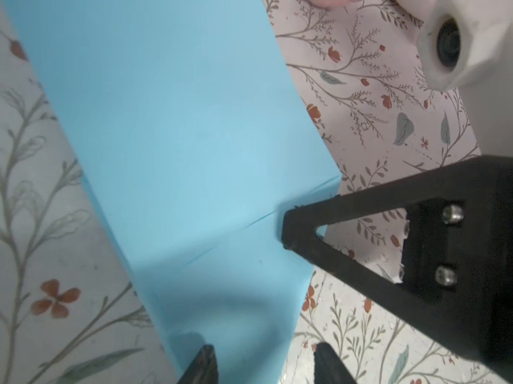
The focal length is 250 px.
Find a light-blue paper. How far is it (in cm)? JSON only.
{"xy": [198, 145], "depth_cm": 10.8}
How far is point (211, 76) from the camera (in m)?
0.112
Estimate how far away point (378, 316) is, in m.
0.160
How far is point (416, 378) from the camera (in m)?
0.165
